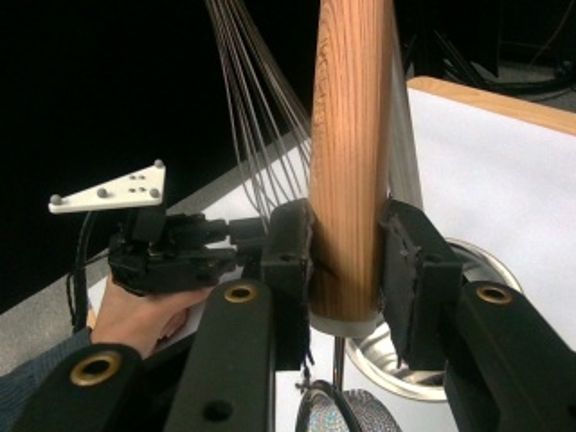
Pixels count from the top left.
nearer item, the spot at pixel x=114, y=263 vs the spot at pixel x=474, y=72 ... the spot at pixel x=114, y=263
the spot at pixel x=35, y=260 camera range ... 1.16 meters
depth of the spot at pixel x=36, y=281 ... 1.20 meters
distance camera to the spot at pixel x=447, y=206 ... 0.38 meters
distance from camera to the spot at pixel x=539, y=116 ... 0.45 meters
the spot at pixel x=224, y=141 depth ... 1.28 meters
